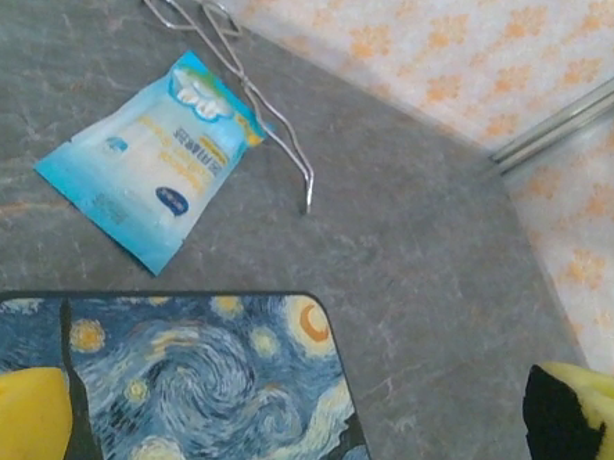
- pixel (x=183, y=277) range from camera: 34 centimetres
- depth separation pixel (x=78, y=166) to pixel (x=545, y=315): 36 centimetres
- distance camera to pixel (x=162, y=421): 21 centimetres
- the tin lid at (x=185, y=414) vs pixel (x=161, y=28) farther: Pixel (x=161, y=28)
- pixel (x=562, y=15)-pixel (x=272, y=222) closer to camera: Pixel (x=272, y=222)
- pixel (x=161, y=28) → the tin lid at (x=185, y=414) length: 33 centimetres
